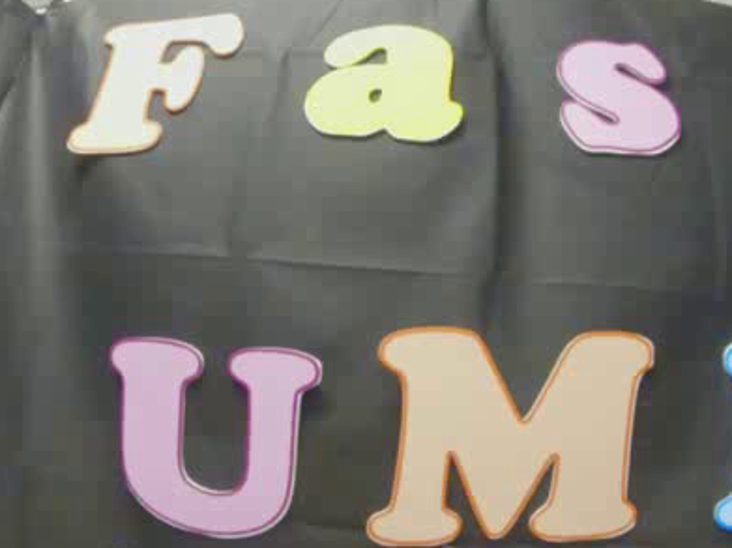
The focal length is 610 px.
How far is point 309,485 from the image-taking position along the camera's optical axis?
0.80 meters

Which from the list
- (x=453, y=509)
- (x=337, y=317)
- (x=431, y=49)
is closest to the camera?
(x=453, y=509)

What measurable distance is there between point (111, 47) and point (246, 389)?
0.96 metres

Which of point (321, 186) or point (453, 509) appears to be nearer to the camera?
point (453, 509)

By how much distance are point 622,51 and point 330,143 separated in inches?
23.77

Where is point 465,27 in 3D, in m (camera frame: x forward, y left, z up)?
(1.117, -0.203, 0.561)

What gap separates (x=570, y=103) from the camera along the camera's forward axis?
100.0cm

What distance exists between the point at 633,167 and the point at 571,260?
23.0cm

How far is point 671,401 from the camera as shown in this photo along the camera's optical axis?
76.4 centimetres

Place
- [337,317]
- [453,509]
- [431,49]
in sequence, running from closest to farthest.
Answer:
[453,509] < [337,317] < [431,49]

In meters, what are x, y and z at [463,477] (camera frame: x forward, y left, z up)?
(0.764, -0.133, -0.305)

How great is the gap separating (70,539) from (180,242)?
59.9cm

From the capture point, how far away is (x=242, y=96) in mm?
1114

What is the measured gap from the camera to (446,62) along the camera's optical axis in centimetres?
108.2

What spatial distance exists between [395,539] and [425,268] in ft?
1.46

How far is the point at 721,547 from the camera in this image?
2.173 feet

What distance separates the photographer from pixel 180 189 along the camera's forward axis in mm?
1040

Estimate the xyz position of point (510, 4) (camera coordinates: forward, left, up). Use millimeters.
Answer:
(1141, -308, 643)

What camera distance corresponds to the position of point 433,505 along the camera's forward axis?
754mm

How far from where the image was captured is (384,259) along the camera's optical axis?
0.93 m

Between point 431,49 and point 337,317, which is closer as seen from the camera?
point 337,317

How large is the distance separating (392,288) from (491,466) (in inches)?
12.78
